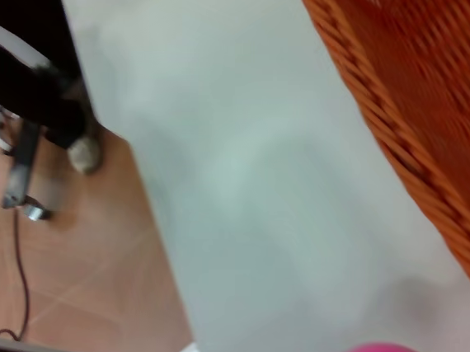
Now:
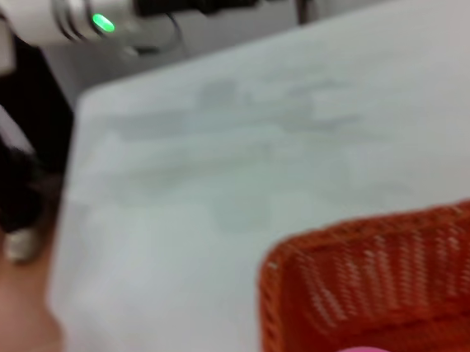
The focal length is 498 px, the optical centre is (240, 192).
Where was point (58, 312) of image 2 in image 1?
[114, 126]
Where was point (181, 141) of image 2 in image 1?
out of view
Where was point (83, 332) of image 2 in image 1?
[144, 130]
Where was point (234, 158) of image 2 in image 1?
out of view
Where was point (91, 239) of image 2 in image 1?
[118, 55]
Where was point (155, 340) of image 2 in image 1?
[212, 106]
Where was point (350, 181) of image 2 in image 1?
out of view
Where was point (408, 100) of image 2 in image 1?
out of view
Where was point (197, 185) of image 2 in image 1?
out of view
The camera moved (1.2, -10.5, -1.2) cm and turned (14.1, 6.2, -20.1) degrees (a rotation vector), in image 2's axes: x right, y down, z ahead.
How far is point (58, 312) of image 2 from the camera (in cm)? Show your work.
In image 1: (114, 126)
Lens distortion: small
Corrected for the turn = (114, 126) rotated by (-14.1, -6.2, 20.1) degrees = (68, 197)
Disparity in y = 197 - 312 = -115 px
Pixels from centre = 197 - 192 = 5 px
Depth = (focal length * move down - pixels from centre * move ahead) / disparity = (498 * (-10.5) - 5 * (-1.2)) / (-115) = (-5229 - (-6)) / (-115) = -5223 / (-115) = 45.4 cm
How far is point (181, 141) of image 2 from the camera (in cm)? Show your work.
In image 1: out of view, so can't triangulate
Estimated depth ~ 61.5 cm
